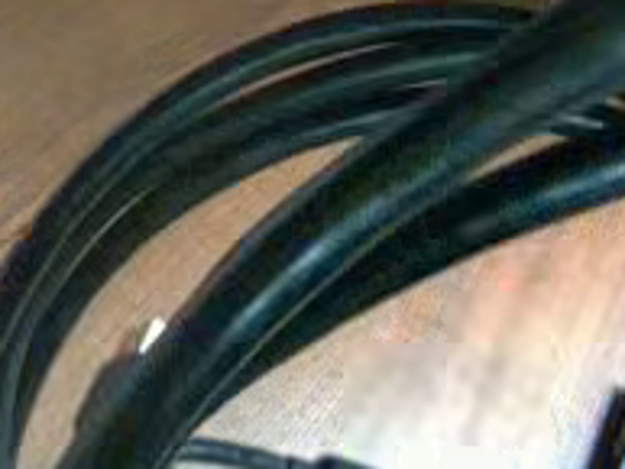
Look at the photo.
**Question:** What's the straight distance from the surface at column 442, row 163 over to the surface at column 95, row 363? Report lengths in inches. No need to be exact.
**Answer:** 17 inches.

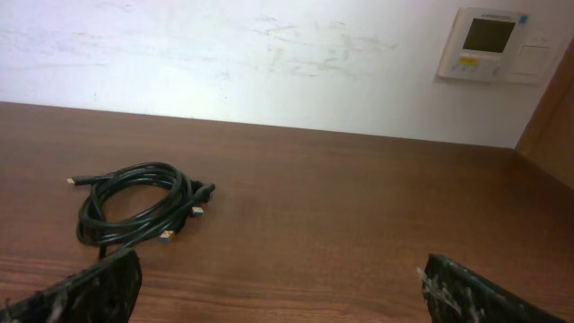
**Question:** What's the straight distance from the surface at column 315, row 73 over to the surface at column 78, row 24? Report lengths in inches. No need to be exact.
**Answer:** 18 inches.

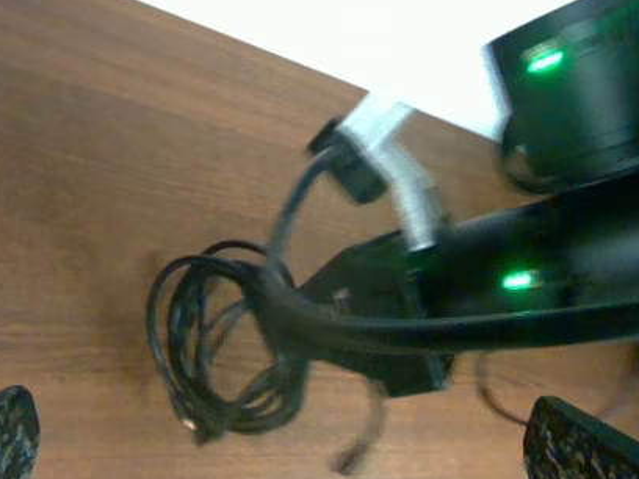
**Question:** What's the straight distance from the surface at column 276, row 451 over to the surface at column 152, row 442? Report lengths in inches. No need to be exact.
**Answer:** 4 inches.

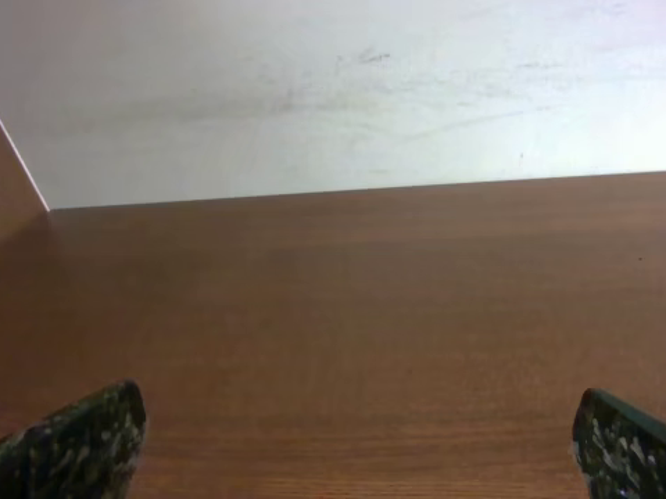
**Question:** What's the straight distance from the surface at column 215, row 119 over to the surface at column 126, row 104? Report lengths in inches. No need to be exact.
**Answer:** 5 inches.

